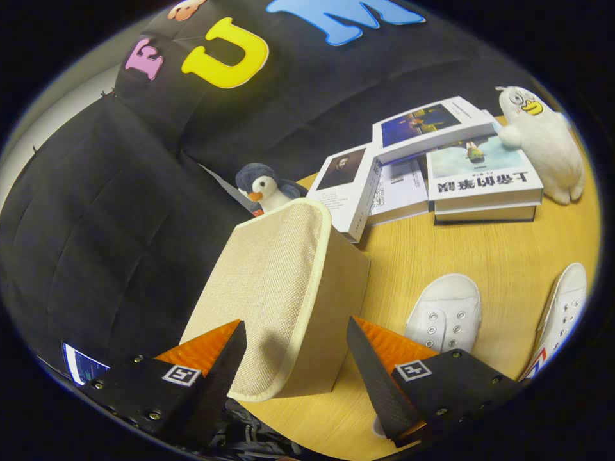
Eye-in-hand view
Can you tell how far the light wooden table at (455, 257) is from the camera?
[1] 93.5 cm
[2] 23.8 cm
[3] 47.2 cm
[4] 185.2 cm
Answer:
[2] 23.8 cm
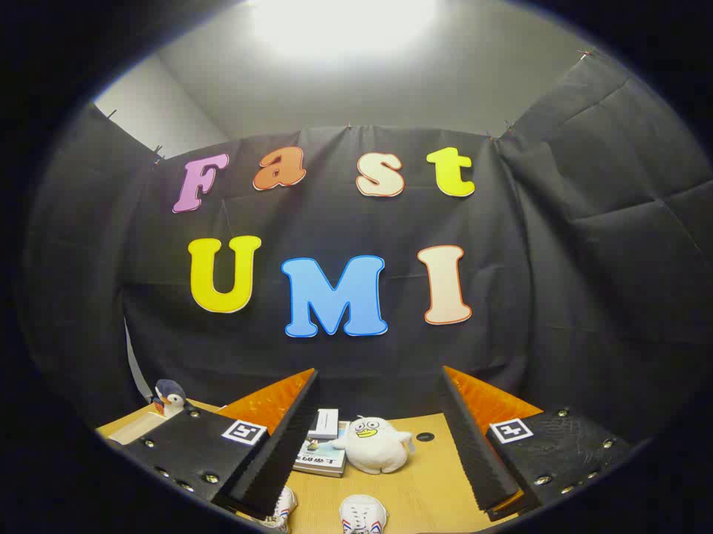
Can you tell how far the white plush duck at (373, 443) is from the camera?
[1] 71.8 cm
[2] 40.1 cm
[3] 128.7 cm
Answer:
[2] 40.1 cm
